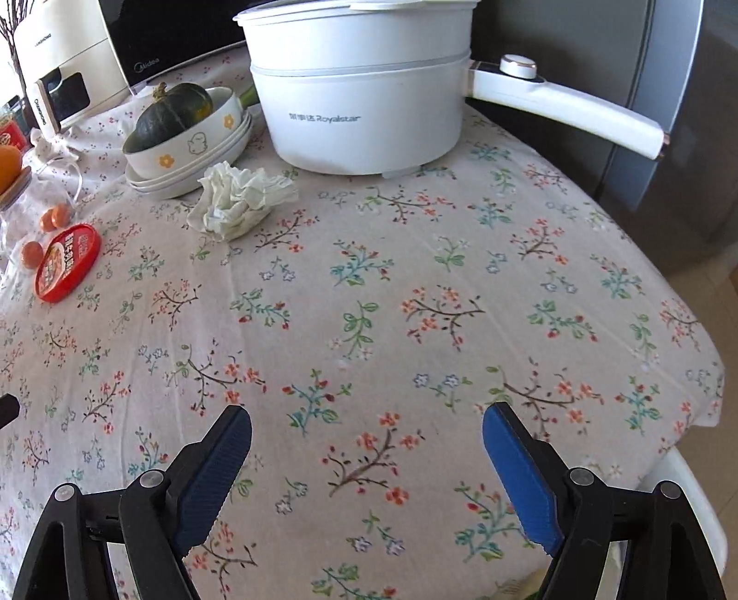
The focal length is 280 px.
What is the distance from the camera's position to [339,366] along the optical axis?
204 mm

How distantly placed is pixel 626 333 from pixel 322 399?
0.23m

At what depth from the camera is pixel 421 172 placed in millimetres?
312

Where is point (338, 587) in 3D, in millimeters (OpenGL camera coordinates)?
(-17, -148, -130)

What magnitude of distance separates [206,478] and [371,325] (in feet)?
0.53

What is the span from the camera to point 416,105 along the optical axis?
242 millimetres

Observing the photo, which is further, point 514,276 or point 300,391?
point 514,276

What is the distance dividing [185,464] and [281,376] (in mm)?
136

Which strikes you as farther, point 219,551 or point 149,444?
point 149,444

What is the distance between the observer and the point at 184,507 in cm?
5.7

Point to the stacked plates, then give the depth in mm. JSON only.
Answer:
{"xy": [184, 177], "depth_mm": 298}

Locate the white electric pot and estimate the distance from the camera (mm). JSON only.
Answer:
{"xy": [360, 87], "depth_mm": 220}

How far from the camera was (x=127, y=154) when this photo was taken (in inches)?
10.82

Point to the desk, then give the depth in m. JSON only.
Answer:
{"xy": [415, 295], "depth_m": 0.230}

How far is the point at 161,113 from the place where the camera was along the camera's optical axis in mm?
266

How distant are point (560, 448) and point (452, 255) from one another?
6.30 inches

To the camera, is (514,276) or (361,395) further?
(514,276)

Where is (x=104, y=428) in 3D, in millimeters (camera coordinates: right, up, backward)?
(-209, -93, -186)

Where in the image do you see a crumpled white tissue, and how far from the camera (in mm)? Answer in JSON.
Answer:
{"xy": [240, 199], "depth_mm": 249}

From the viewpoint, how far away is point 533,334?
204mm

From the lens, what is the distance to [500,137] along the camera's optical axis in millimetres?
351
